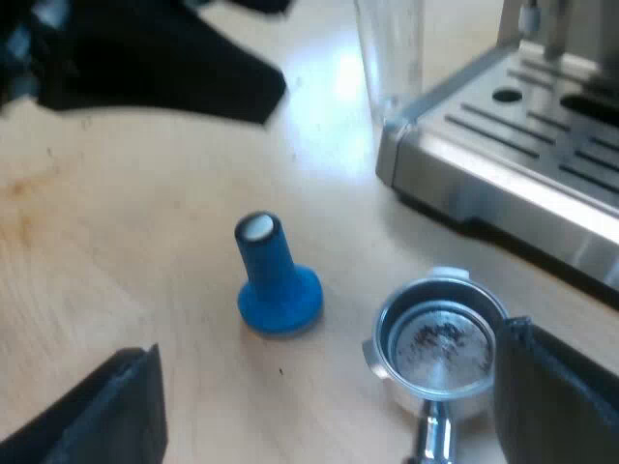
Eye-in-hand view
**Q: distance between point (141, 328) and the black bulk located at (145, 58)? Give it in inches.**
8.5

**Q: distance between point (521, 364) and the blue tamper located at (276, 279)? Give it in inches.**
9.1

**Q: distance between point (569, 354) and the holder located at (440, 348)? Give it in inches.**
7.1

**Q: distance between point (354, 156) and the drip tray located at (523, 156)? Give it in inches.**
5.7

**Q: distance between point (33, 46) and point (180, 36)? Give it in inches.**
1.7

